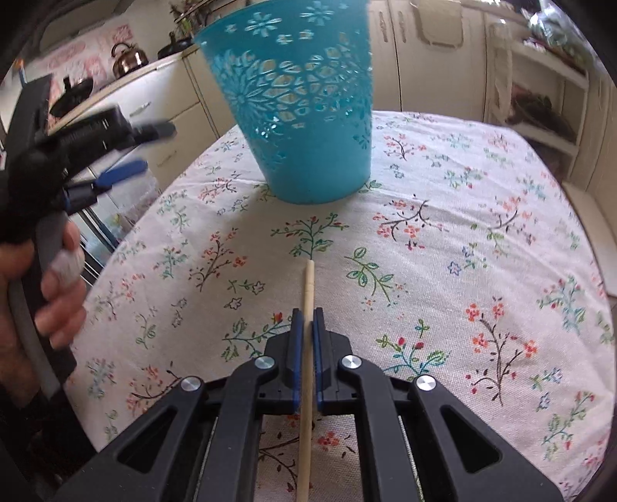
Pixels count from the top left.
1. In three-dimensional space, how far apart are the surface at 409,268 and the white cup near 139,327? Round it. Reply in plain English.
I can't spot any white cup.
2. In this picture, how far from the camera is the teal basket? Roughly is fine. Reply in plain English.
The teal basket has a depth from the camera of 128 mm.
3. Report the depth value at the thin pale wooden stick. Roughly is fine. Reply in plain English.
From the viewpoint of this photo, the thin pale wooden stick is 140 mm away.
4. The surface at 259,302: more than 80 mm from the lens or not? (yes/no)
Yes
